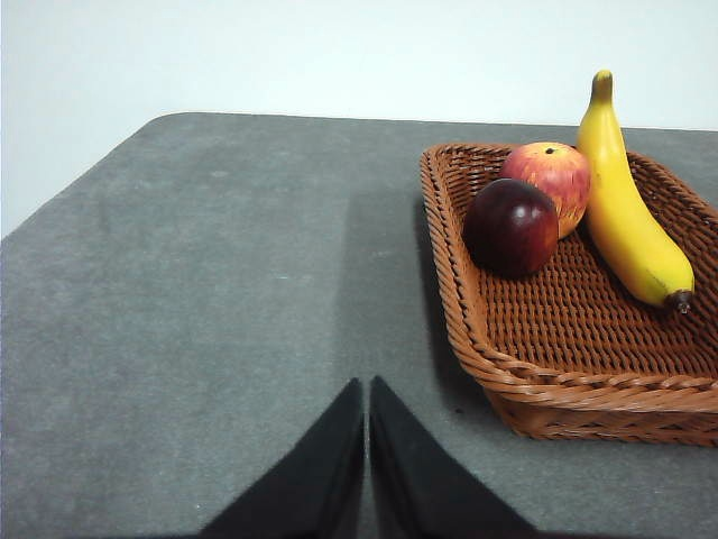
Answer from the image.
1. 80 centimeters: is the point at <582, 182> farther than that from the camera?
no
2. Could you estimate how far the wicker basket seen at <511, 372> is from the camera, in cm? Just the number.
21.1
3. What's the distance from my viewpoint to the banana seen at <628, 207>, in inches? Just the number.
14.4
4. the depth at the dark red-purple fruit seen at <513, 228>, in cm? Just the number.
33.0
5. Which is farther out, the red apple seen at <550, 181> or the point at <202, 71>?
point at <202, 71>
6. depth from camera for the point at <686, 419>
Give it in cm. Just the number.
23.4
